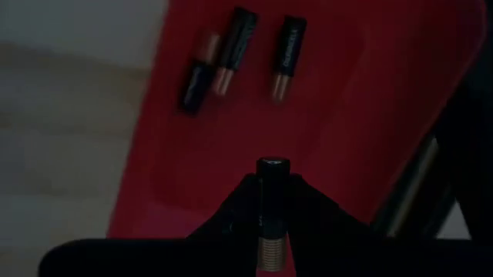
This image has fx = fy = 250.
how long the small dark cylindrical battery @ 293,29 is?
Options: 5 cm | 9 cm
5 cm
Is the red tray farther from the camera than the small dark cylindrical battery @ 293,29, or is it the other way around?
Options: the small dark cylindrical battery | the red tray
the red tray
